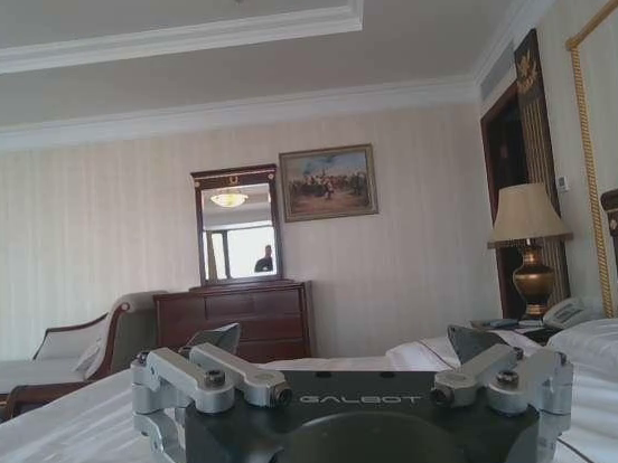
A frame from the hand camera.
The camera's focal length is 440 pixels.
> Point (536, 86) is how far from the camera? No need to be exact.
8 feet
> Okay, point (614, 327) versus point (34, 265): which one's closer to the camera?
point (614, 327)
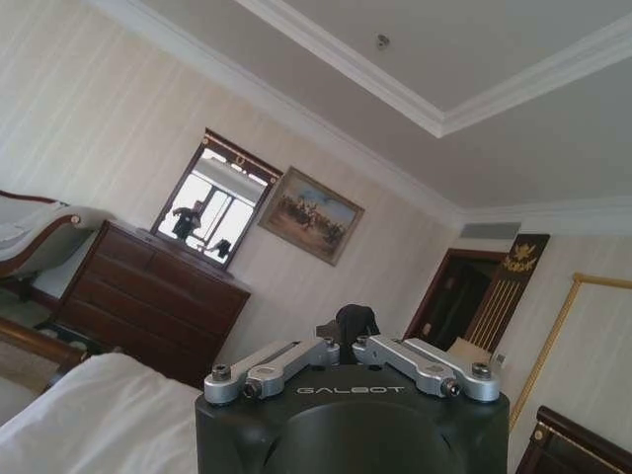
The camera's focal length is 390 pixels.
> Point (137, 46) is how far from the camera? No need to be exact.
10 feet
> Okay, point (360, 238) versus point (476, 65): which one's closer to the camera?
point (476, 65)
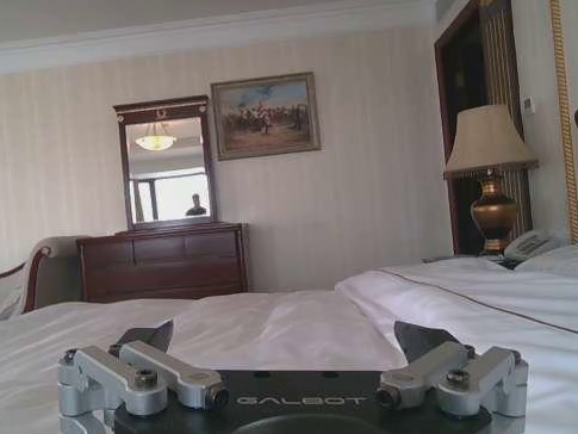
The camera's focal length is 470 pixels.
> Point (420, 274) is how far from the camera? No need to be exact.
4 feet
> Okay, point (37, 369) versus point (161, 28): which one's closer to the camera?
point (37, 369)
